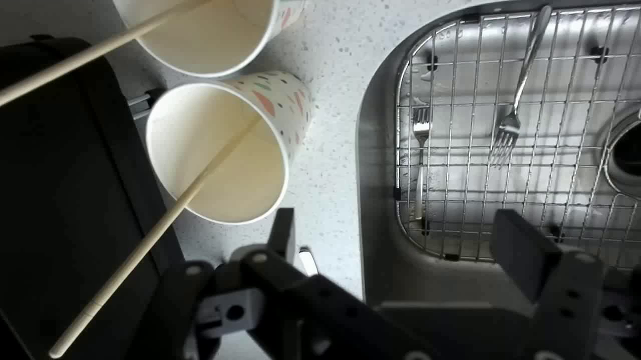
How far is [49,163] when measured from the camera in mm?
214

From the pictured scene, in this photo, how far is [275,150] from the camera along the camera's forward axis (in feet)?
0.83

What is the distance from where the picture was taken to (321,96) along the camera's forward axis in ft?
0.97

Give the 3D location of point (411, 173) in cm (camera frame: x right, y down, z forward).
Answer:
(13.5, -1.3, 56.0)

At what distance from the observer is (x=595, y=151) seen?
49.9cm

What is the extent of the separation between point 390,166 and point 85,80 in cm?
40.4

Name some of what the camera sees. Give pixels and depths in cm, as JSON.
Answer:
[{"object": "stirrer", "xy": [70, 65], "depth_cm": 16.6}]

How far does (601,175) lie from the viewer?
0.51 metres

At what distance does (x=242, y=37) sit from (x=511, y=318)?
0.685ft

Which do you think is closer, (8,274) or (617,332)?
(617,332)

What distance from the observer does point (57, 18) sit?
0.31 meters

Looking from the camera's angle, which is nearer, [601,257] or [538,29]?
[538,29]

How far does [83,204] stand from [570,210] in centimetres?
60.7

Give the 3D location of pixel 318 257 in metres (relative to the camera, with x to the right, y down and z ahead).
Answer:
(-0.005, 0.078, 0.373)

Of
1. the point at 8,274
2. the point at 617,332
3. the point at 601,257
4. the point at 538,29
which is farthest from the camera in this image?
the point at 601,257

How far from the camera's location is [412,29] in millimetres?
260

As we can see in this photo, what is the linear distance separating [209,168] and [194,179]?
12 millimetres

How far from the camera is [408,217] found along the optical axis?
59.7 cm
